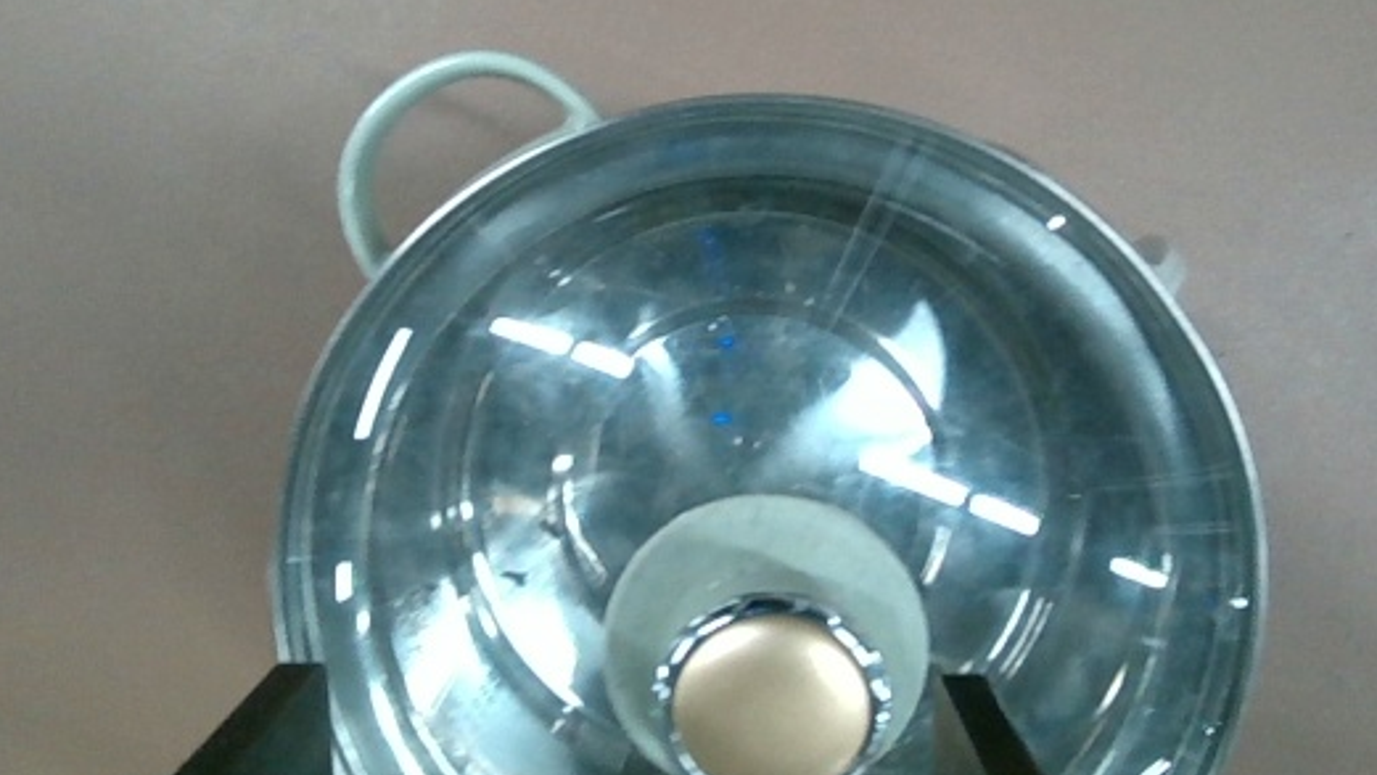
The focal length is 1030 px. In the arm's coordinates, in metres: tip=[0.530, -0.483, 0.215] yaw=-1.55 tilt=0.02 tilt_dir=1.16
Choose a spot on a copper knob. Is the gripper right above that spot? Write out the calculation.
Copper knob: at (770, 704)
Going straight down, the gripper lands at: (652, 628)
Gap right in the image ≈ 0.023 m
Gap up in the image ≈ -0.007 m
Image right, in the arm's axes = (cos(yaw), sin(yaw)) = (cos(-1.55), sin(-1.55)) = (0.021, -1.000)
Image up, in the arm's axes = (-sin(yaw), cos(yaw)) = (1.000, 0.021)
Move = gap right · image right + gap up · image up = 0.023 · (0.021, -1.000) + (-0.007) · (1.000, 0.021) = (-0.007, -0.023) m
Target = tip + move = (0.530, -0.483) + (-0.007, -0.023) = (0.523, -0.506) m
Distance to move = √((-0.007)² + (-0.023)²) = 0.024 m
Lined up (within 0.02 m)? 0.024 ≥ 0.02, so no
